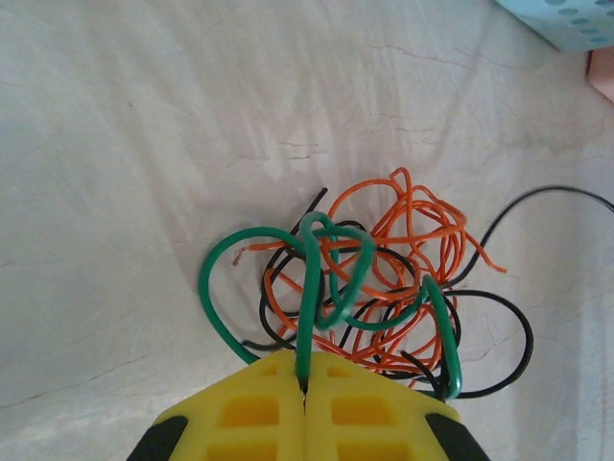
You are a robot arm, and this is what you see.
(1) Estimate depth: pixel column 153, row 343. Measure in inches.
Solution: Roughly 4.3 in.
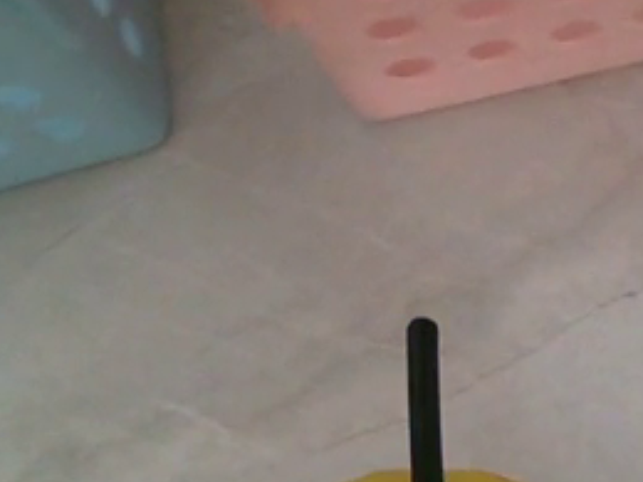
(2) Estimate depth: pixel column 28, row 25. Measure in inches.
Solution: Roughly 5.8 in.
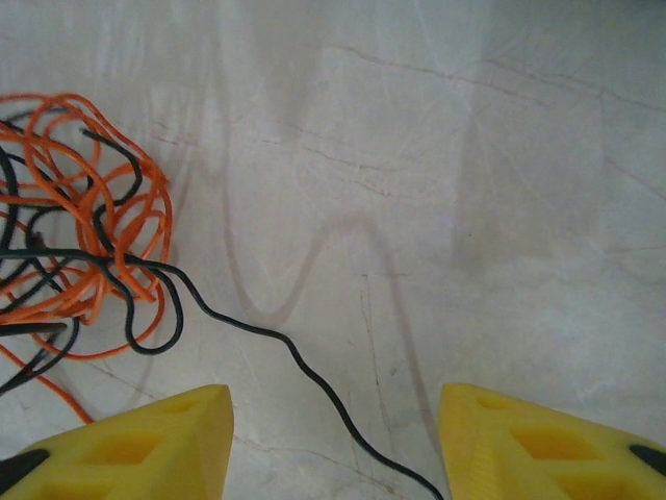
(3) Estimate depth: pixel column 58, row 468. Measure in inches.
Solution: Roughly 2.4 in.
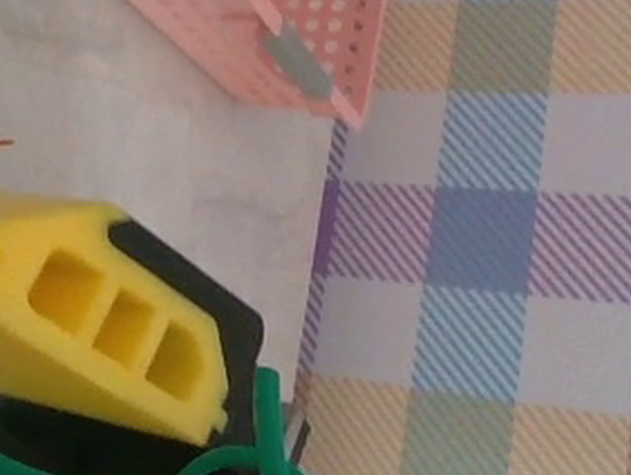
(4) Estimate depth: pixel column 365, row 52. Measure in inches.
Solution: Roughly 21.8 in.
